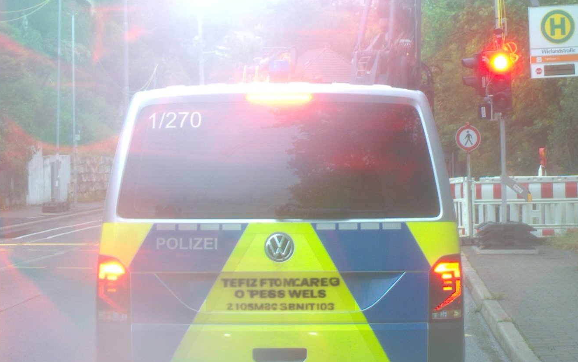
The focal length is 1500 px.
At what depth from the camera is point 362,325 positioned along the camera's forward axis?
698 cm

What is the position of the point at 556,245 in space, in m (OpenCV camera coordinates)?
(4.31, 1.03, 24.09)

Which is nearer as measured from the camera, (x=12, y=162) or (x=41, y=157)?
(x=12, y=162)

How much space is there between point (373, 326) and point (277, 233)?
620 mm

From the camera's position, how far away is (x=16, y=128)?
43843 mm

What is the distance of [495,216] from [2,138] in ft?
68.8

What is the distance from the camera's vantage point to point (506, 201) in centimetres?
2430

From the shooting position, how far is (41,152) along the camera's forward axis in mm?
45160

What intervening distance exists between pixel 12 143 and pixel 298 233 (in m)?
36.8

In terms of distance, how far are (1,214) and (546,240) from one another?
19068mm

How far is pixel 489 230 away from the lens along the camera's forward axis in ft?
74.2

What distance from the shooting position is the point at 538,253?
72.4ft

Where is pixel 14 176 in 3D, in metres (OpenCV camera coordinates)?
(-7.92, -0.13, 43.12)

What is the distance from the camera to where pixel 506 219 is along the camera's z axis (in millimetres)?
24372

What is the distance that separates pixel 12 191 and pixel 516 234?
22.0 m

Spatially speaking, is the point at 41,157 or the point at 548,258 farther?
the point at 41,157

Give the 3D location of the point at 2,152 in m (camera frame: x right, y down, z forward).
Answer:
(-7.72, -0.77, 40.34)

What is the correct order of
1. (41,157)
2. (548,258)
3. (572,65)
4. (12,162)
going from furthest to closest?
(41,157)
(12,162)
(548,258)
(572,65)

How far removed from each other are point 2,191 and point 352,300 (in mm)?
34423

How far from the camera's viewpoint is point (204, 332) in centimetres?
698

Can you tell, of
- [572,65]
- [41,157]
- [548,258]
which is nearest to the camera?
[572,65]

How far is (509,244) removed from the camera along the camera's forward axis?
2215cm
